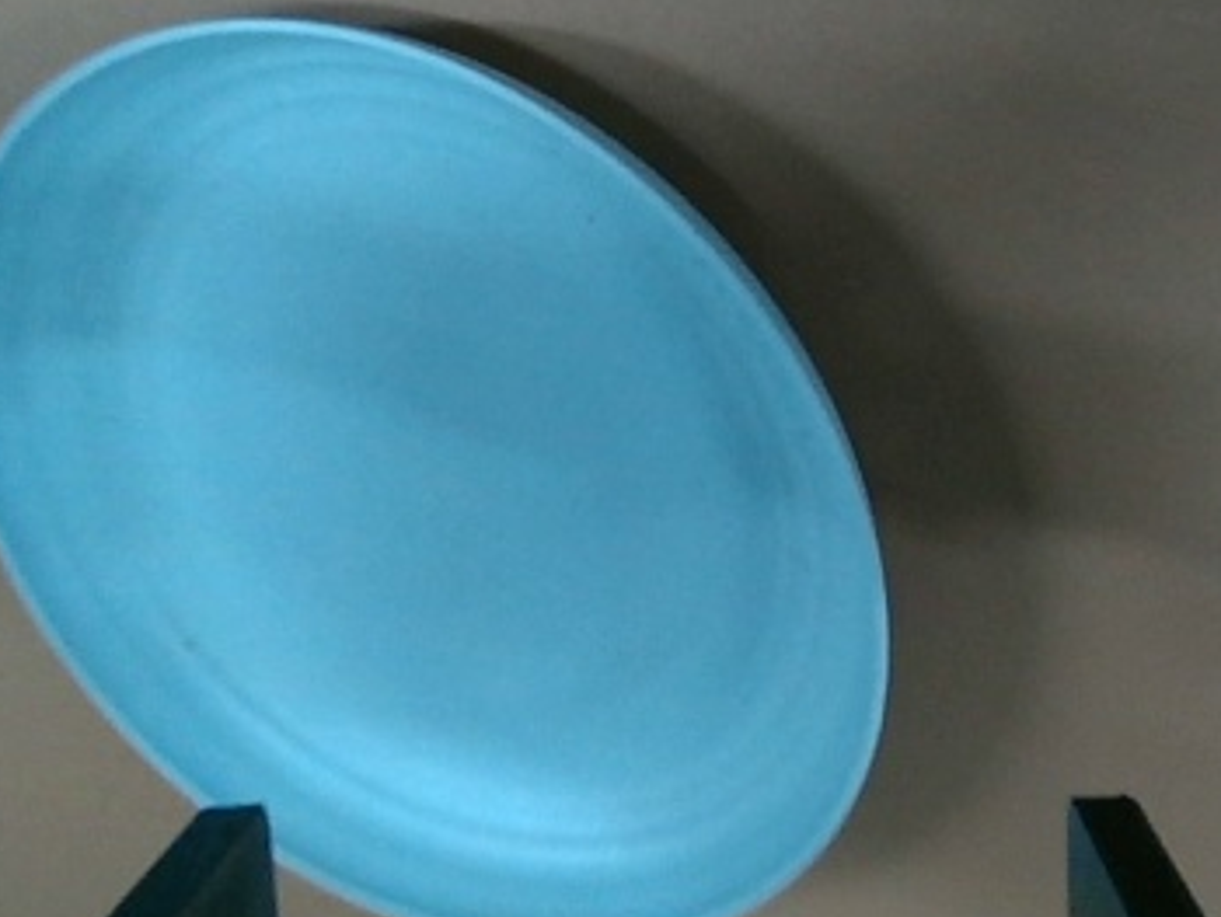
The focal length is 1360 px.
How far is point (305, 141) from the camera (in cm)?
24.5
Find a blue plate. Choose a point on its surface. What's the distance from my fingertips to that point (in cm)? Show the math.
Where the fingertips would meet: pixel (676, 817), depth ≈ 16.4 cm
Blue plate: pixel (413, 475), depth ≈ 27.3 cm
Forward = object depth - fingertip depth = 27.3 - 16.4 = 10.9 cm
Right of the fingertips ≈ -6.0 cm
Down from the fingertips ≈ -2.9 cm
Straight-line distance = sqrt(forward^2 + right^2 + down^2) = sqrt(10.9^2 + (-6.0)^2 + (-2.9)^2) = 12.8 cm
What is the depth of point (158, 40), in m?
0.224
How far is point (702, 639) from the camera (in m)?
0.264
